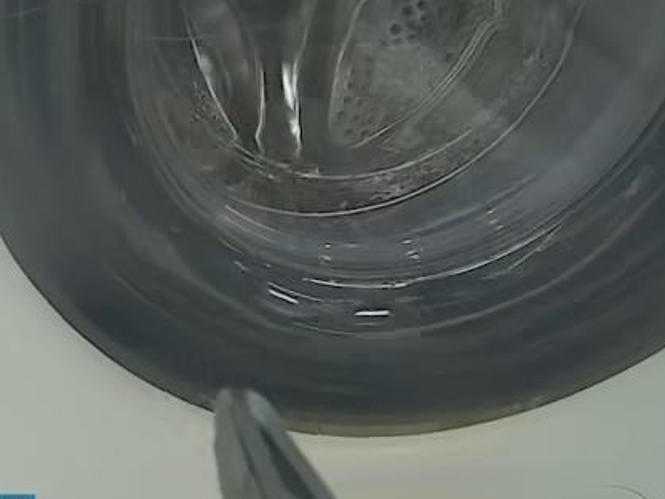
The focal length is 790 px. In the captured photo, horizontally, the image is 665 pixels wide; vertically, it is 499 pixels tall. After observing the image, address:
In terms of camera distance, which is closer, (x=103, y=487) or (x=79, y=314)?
(x=79, y=314)

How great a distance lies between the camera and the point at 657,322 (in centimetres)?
51.5

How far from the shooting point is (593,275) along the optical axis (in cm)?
51.0

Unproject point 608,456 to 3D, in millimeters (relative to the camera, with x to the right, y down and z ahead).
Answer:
(181, 144, 622)

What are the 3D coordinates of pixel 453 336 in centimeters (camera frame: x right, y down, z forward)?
(6.6, 5.2, 50.8)

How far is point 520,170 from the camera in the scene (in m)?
0.53

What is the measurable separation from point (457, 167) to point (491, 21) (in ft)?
0.28

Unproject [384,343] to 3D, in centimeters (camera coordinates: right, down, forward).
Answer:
(2.8, 5.6, 50.1)

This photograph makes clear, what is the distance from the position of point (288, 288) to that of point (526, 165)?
158 mm

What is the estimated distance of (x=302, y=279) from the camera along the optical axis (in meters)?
0.50

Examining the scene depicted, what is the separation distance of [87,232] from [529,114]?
270mm

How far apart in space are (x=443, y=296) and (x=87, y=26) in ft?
0.85

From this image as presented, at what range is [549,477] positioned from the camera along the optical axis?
2.035ft

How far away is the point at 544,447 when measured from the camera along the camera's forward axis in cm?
60.5

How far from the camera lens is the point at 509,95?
52.7 cm

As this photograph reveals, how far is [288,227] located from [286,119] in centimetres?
6.7

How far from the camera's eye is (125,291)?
0.45 metres

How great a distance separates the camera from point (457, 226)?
0.54 meters

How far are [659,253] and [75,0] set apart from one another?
34.3cm
